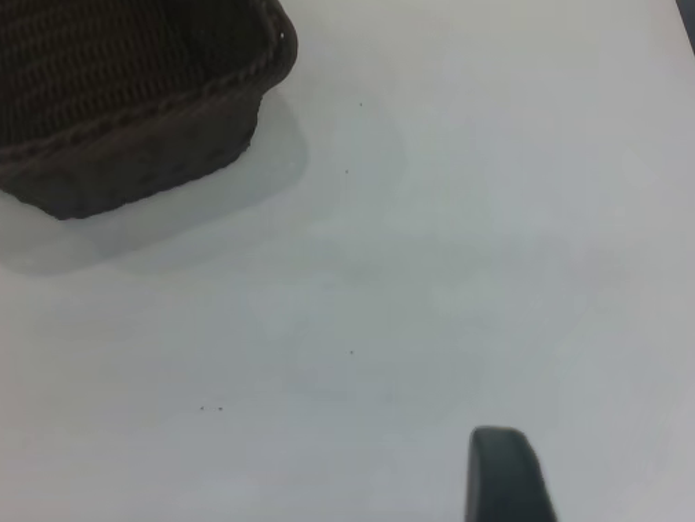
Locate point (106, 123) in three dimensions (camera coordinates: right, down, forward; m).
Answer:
(-0.118, -0.068, 0.412)

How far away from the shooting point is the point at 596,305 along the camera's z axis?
50.0cm

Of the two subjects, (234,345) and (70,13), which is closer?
(234,345)

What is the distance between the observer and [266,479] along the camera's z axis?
0.43 metres

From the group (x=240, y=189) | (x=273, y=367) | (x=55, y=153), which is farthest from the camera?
(x=240, y=189)

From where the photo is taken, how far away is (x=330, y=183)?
53.5cm

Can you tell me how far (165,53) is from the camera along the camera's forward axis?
0.57m

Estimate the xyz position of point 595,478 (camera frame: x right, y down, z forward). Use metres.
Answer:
(0.130, 0.115, 0.444)

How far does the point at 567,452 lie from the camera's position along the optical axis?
450mm

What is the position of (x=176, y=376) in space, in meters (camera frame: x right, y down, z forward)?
(-0.094, 0.064, 0.459)

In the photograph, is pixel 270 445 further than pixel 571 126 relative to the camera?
No

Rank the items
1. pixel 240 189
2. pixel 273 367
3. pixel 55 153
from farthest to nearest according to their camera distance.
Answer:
pixel 240 189 > pixel 273 367 > pixel 55 153

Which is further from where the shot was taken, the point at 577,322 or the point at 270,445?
the point at 577,322

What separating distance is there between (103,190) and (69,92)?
10.1 centimetres

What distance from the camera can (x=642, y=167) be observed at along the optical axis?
0.56 meters

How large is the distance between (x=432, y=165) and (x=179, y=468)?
250 millimetres

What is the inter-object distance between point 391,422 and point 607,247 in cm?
18.0

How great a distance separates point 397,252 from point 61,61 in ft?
0.85

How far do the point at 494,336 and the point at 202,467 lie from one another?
0.590 ft

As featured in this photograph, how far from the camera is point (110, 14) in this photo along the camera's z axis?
58.2cm

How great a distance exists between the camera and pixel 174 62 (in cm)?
56.3

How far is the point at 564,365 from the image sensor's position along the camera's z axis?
1.566ft

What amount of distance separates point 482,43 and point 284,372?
29.2 centimetres
